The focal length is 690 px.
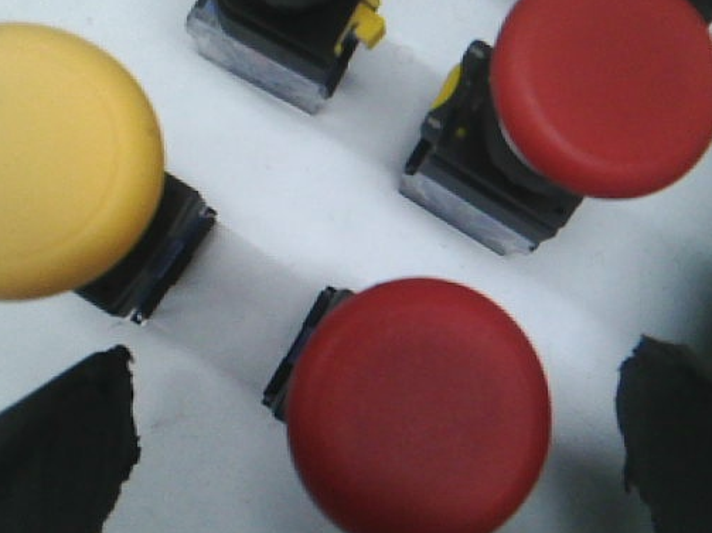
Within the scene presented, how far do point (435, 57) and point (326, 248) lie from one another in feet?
0.194

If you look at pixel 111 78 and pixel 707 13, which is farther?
pixel 707 13

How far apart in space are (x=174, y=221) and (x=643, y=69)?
0.087 meters

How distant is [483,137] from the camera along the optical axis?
140 millimetres

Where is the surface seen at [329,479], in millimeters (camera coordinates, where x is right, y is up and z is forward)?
(-4, -29, 96)

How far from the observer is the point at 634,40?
106 mm

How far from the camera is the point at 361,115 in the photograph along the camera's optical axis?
0.178 m

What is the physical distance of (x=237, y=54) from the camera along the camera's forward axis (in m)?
0.161

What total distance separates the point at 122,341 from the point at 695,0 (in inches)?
5.97

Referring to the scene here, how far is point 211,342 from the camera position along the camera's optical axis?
0.168m

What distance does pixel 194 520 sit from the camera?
0.164 metres

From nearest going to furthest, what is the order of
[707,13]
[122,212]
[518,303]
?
[122,212]
[707,13]
[518,303]

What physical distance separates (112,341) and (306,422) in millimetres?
85

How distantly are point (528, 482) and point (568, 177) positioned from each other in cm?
4.6

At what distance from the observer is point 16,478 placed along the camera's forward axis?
0.240 feet

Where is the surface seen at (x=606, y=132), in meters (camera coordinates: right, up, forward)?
(0.038, 0.021, 0.104)

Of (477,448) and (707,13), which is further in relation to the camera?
(707,13)

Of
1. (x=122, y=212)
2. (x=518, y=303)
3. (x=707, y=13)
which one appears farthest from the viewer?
(x=518, y=303)

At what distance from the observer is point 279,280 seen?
172 millimetres

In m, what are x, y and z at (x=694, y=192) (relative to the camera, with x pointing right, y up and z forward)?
(0.093, 0.020, 0.187)

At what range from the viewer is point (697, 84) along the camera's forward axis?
10.7 centimetres

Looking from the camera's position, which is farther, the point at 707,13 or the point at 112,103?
the point at 707,13
